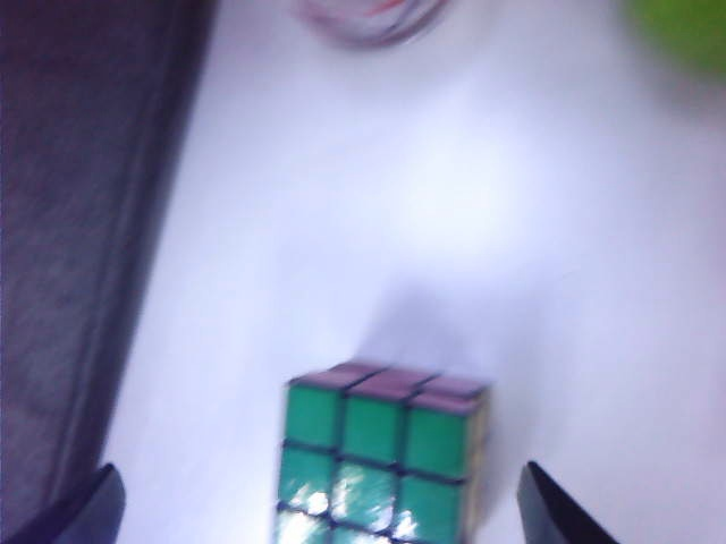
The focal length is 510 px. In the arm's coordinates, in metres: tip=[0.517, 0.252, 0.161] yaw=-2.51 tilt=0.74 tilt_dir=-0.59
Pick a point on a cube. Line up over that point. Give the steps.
Cube: at (385, 459)
Where the gripper would land: (402, 423)
Offset right in the image ≈ -0.005 m
Offset up in the image ≈ -0.011 m
Image right, in the arm's axes = (cos(yaw), sin(yaw)) = (cos(-2.51), sin(-2.51)) = (-0.807, -0.590)
Image up, in the arm's axes = (-sin(yaw), cos(yaw)) = (0.590, -0.807)
Move = offset right × image right + offset up × image up = -0.005 × (-0.807, -0.590) + (-0.011) × (0.590, -0.807) = (-0.002, 0.012) m
New position = tip + move = (0.517, 0.252) + (-0.002, 0.012) = (0.515, 0.264) m
Length of the move = √((-0.002)² + 0.012²) = 0.012 m
Lined up to begin with (within 0.02 m)? 0.012 < 0.02, so yes
